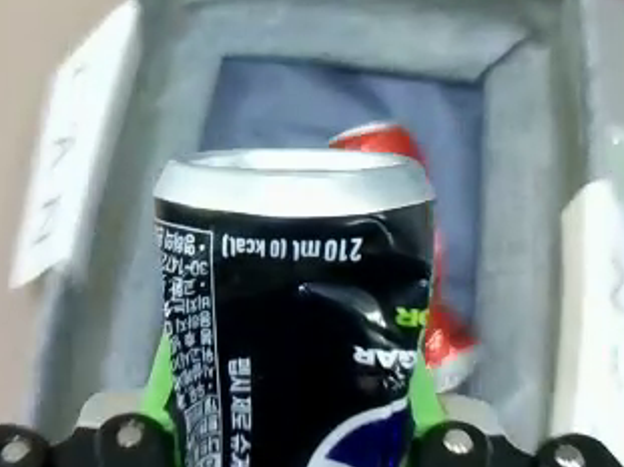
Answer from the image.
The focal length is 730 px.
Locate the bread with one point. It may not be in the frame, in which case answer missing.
missing
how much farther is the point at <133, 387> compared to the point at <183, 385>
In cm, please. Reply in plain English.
The gap is 23.9 cm.
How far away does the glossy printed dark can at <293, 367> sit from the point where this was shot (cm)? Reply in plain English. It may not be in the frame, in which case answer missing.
About 11.3 cm.
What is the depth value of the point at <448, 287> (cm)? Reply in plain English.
38.3 cm from the camera.
